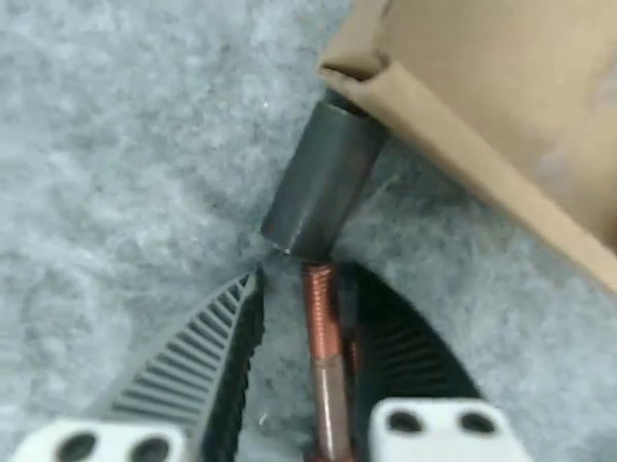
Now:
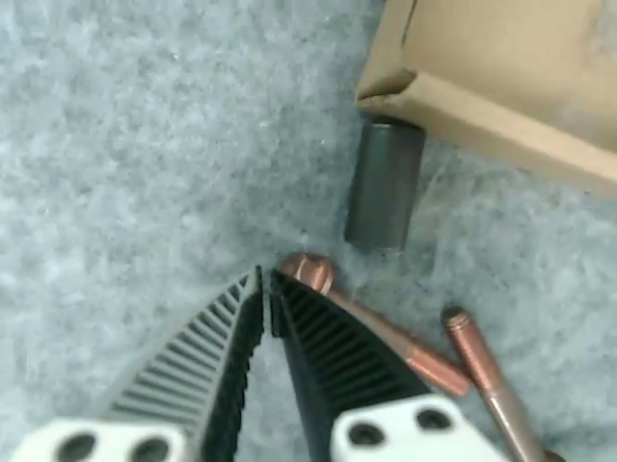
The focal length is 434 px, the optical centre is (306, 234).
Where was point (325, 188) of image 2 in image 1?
[254, 162]
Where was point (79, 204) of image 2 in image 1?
out of view
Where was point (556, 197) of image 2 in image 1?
[506, 241]
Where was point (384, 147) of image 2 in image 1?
[335, 135]
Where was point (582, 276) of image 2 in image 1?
[503, 328]
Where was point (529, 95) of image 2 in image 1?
[517, 121]
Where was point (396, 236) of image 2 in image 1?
[321, 242]
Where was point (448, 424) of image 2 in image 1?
on the gripper
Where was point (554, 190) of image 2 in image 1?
[507, 233]
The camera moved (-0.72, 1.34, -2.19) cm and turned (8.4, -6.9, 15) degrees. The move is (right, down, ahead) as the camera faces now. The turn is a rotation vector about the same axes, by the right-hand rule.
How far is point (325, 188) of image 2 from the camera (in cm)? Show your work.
In image 1: (254, 162)
Lens distortion: small
Corrected for the turn = (254, 162) rotated by (-8.4, 6.9, -15) degrees = (298, 235)
Disparity in y = 235 - 188 = 47 px
Pixels from centre = 235 - 234 = 1 px
Depth = (focal length * move down - pixels from centre * move ahead) / disparity = (434 * 1.34 - 1 * (-2.19)) / 47 = (581.56 - (-2.19)) / 47 = 583.75 / 47 = 12.4 cm
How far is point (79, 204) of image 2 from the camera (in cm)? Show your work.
In image 1: out of view, so can't triangulate
Estimated depth ~ 12.1 cm
